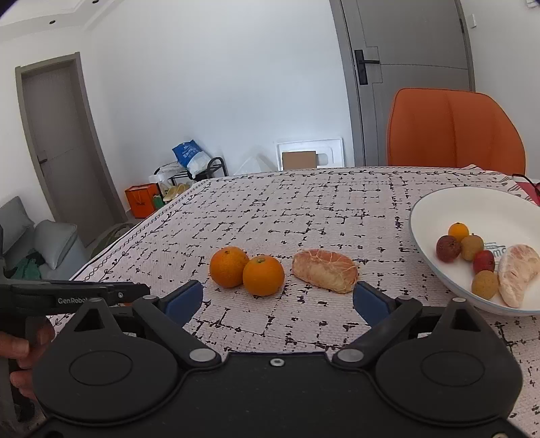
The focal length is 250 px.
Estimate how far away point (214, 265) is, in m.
0.24
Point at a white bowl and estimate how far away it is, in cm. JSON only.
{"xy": [425, 215], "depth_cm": 23.6}
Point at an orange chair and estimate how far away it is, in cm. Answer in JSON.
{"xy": [455, 128], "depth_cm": 58.1}
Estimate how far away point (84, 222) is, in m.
2.05
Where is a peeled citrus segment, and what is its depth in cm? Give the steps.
Pixel: (324, 275)
Endpoints: (319, 287), (330, 251)
Apparent size = sqrt((330 - 319)^2 + (287 - 251)^2) = 38 px
Physical size ≈ 3.5 cm
Depth = focal length * physical size / apparent size = 250 * 3.5 / 38 = 23.0 cm
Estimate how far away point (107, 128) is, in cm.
210.7
